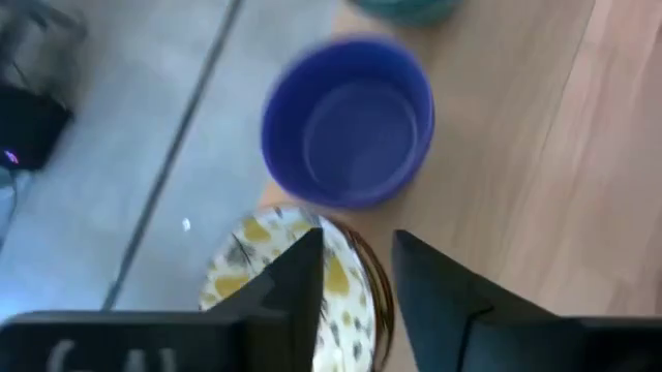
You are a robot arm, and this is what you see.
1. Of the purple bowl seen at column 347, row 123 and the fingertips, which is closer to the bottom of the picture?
The fingertips are nearer the bottom of the picture than the purple bowl seen at column 347, row 123.
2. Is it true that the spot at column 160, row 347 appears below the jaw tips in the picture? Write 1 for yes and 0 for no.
1.
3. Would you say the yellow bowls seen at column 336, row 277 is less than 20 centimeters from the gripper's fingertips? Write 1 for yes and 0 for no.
1
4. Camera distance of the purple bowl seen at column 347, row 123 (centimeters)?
About 26.5 centimeters.
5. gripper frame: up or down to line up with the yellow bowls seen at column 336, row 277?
In the gripper's frame, the vertical direction toward the yellow bowls seen at column 336, row 277 is down.
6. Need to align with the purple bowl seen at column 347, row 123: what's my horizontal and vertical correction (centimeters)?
Just 0.0 centimeters to the left and 1.4 centimeters up.
